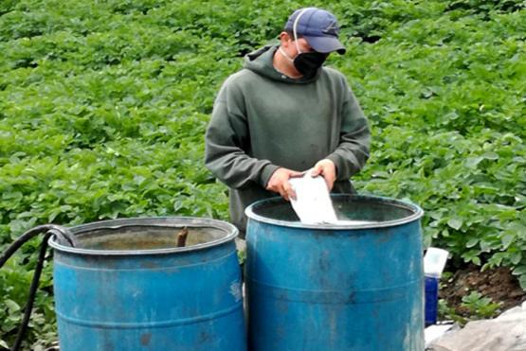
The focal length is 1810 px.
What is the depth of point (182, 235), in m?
6.592
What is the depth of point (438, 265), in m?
8.691
